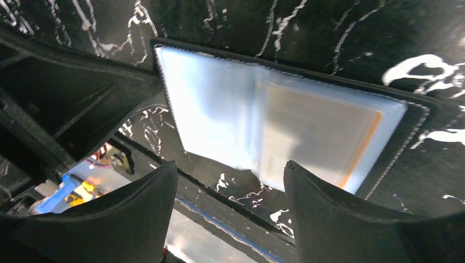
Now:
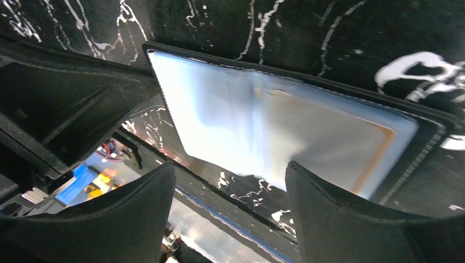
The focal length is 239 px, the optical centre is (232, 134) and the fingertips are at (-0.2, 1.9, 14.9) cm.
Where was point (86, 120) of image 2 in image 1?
[93, 116]
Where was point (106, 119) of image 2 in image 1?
[111, 116]
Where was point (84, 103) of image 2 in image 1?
[91, 99]
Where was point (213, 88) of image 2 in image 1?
[217, 81]
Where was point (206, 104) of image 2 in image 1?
[209, 97]
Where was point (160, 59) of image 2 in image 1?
[167, 54]
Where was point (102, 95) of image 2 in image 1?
[108, 92]
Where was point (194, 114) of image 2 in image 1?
[198, 107]
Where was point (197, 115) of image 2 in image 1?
[200, 109]
